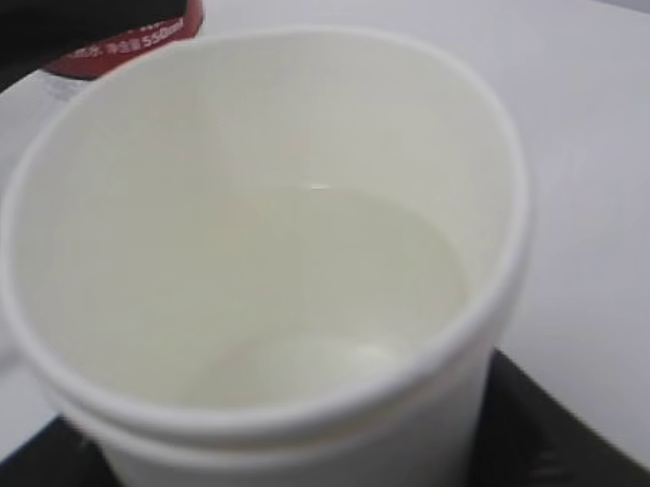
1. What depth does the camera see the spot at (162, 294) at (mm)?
Close to 124 millimetres.
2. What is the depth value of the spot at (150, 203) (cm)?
Its depth is about 12 centimetres.
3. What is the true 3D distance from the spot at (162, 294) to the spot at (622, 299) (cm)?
~16 centimetres
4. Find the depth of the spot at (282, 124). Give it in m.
Estimated at 0.12 metres.
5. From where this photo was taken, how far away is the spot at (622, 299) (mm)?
Approximately 226 millimetres.
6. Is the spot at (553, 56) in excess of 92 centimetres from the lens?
no
